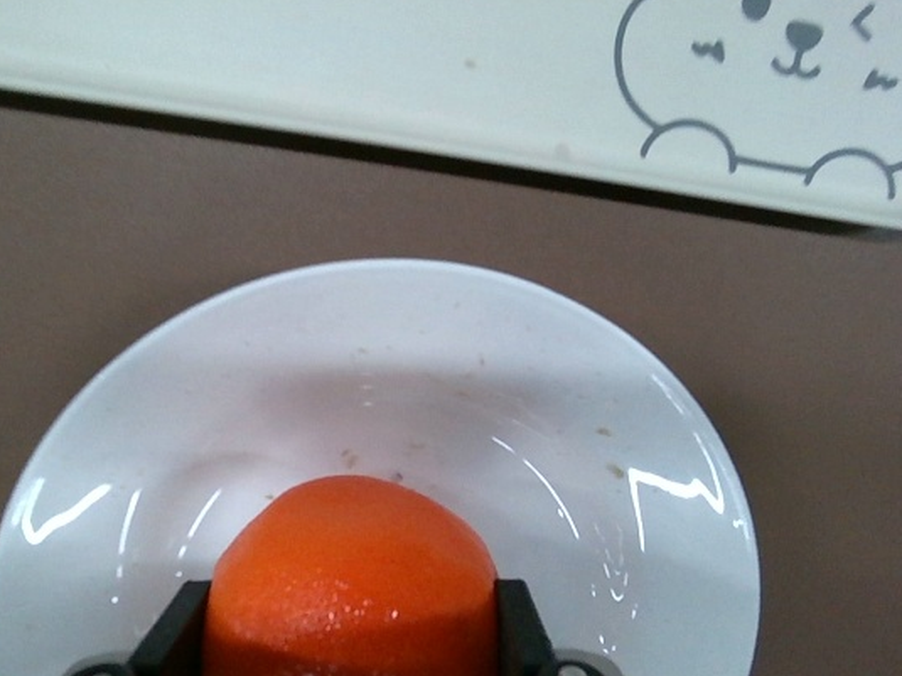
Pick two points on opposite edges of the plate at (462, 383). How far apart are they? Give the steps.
Actual size ≈ 20.2 cm
Opposite edges: (17, 484), (737, 477)
Size in the image = √((737 − 17)² + (484 − 477)²) = 720 px
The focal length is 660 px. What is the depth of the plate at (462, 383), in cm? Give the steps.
Depth = focal length × actual size ÷ size in the image = 660 × 20.2 ÷ 720 = 18.5 cm
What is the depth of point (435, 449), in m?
0.205
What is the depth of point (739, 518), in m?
0.193
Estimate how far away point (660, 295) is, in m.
0.211
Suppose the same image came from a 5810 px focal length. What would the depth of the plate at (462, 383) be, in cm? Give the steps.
Depth = focal length × actual size ÷ size in the image = 5810 × 20.2 ÷ 720 = 163.0 cm
